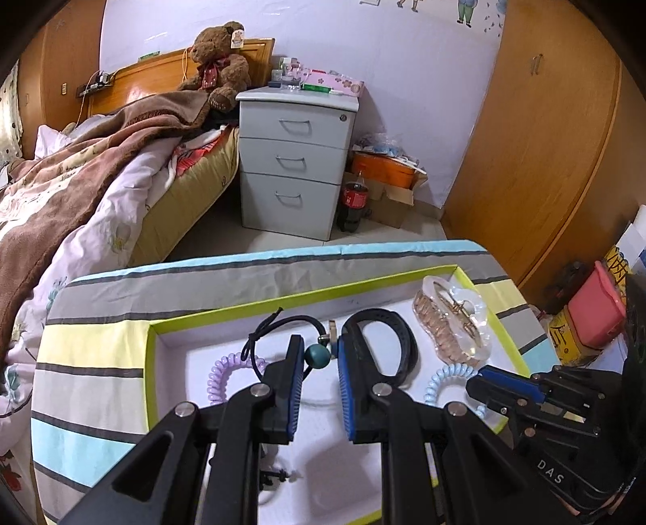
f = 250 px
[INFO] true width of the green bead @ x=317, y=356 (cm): 1.3
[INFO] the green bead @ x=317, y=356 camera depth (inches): 4.6
